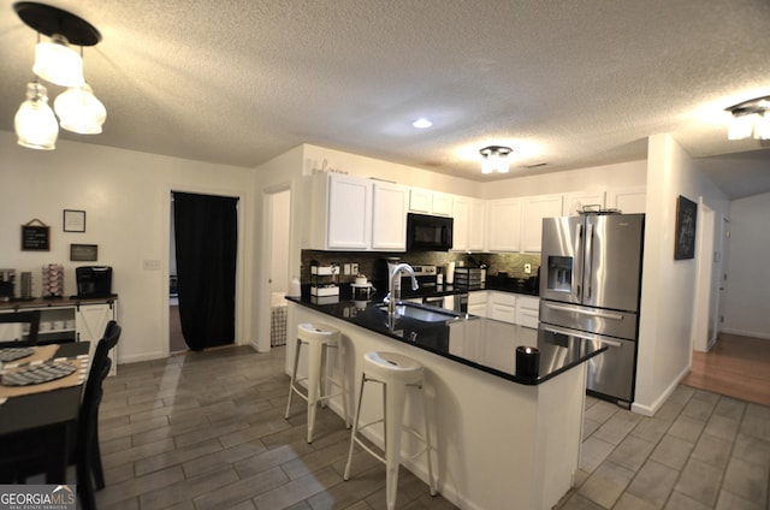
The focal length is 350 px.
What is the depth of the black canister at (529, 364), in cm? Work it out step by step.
Endpoints: (527, 345), (527, 379)
True size ~ 15.3 cm
Size in the image = 379 - 345 = 34 px
Distance = focal length * true size / size in the image = 350 * 15.3 / 34 = 157.5 cm
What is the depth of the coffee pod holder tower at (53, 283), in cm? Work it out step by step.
Endpoints: (53, 263), (53, 298)
True size ~ 35.8 cm
Size in the image = 298 - 263 = 35 px
Distance = focal length * true size / size in the image = 350 * 35.8 / 35 = 358.0 cm
